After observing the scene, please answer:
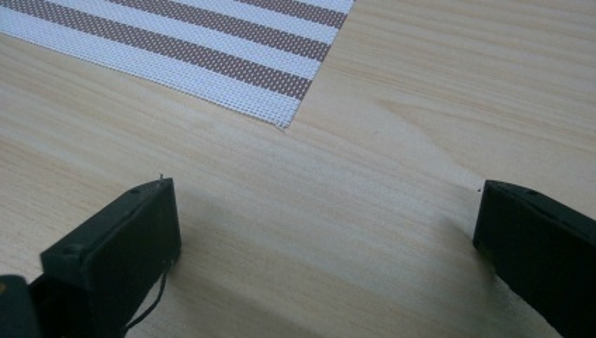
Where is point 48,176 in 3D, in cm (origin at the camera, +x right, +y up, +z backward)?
(-8.9, -0.3, -10.8)

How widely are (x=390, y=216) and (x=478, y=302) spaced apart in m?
0.035

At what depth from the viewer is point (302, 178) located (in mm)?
107

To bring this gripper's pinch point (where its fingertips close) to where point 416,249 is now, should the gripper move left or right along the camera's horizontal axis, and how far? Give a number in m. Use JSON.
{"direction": "right", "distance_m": 0.029}

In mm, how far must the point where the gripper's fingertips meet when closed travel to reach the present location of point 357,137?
23

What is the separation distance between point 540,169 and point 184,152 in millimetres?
128

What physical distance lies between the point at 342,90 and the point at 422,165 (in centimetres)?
4.3

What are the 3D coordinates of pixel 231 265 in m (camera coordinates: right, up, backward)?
(-0.020, -0.030, -0.094)

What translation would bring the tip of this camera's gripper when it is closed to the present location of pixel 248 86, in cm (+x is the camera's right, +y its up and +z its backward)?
(-2.9, 4.0, -1.3)

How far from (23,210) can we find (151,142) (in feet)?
0.151

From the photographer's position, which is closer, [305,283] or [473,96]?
[305,283]

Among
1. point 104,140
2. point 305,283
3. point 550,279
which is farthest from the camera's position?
point 104,140

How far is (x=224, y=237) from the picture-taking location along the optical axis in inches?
3.84

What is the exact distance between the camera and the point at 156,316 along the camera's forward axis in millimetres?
87

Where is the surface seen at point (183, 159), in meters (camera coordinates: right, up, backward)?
(-0.041, 0.003, -0.111)

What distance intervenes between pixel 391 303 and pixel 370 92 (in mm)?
79

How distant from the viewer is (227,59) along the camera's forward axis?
133 millimetres

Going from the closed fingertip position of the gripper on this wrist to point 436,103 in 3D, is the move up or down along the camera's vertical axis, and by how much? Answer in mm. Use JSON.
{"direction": "up", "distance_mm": 33}

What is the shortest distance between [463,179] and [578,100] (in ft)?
0.210

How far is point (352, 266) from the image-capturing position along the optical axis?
9.4 cm

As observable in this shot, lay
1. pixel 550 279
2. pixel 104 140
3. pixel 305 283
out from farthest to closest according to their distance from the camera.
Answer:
pixel 104 140
pixel 305 283
pixel 550 279

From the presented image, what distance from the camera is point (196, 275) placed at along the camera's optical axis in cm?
9.2

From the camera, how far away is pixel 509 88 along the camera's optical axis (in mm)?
125

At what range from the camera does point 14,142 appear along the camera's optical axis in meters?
0.115

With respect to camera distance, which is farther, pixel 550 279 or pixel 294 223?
pixel 294 223

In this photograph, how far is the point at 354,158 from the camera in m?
0.110
